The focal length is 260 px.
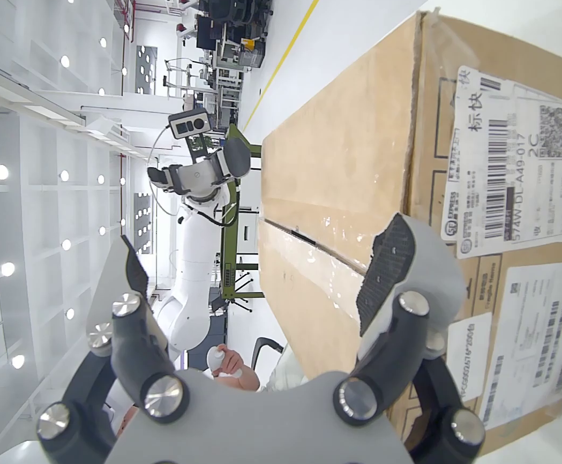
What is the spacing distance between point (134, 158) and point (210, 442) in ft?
25.66

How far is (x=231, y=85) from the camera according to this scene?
15.487ft

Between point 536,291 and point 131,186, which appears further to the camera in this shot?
point 131,186

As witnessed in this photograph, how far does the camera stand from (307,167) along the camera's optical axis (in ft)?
0.67

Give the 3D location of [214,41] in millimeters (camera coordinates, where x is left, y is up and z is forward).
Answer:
(952, 2680, 3367)

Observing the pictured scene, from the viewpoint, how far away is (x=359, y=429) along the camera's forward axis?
0.05m

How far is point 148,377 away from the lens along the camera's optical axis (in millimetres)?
60

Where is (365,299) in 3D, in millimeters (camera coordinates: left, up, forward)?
(-28, -23, 89)

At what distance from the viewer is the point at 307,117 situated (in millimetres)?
200

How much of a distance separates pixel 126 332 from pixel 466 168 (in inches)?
5.62

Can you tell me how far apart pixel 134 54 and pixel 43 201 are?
3959 mm

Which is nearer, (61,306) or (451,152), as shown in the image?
(451,152)

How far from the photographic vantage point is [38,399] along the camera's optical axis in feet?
13.04

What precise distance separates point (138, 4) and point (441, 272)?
26.903ft

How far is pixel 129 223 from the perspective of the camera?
6.45m

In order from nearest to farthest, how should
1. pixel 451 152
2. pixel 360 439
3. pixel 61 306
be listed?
pixel 360 439 → pixel 451 152 → pixel 61 306

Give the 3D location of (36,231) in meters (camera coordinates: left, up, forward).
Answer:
(4.274, -0.009, 4.071)

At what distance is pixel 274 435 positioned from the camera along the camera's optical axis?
5.2cm

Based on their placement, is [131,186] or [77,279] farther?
[131,186]

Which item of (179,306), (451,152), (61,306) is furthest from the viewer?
(61,306)

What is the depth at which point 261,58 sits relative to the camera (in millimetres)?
3452

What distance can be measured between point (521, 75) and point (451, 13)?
0.20 m

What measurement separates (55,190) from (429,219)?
617.4cm
